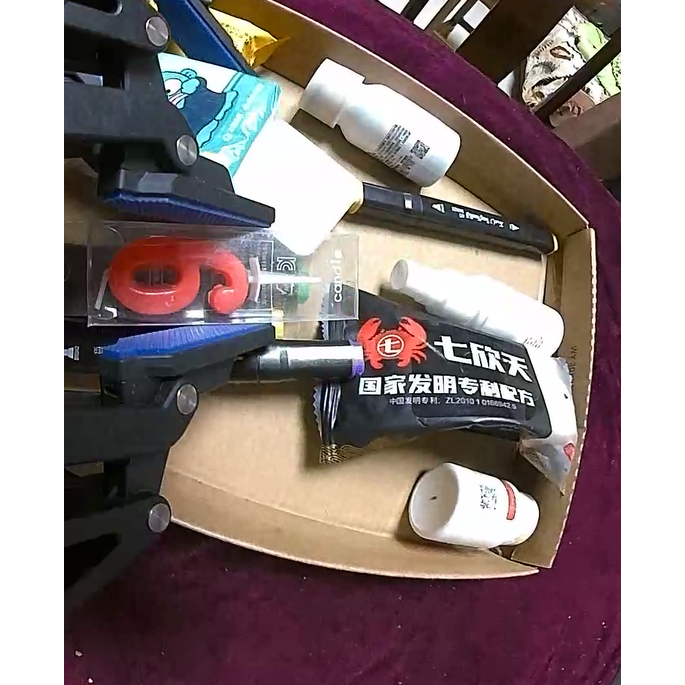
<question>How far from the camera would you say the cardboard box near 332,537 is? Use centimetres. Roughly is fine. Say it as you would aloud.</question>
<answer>fourteen centimetres</answer>
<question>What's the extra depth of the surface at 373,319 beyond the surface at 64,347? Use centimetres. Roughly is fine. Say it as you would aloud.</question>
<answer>four centimetres</answer>
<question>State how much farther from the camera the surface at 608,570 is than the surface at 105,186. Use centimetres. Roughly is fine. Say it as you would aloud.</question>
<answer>sixteen centimetres</answer>
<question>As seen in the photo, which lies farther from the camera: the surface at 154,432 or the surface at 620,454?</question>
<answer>the surface at 620,454</answer>
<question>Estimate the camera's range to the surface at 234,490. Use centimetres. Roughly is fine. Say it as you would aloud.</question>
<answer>fourteen centimetres</answer>
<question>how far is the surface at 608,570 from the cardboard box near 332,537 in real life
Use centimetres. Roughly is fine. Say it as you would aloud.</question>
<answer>twenty-four centimetres</answer>
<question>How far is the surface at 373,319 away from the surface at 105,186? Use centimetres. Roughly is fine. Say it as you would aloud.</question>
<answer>eleven centimetres</answer>
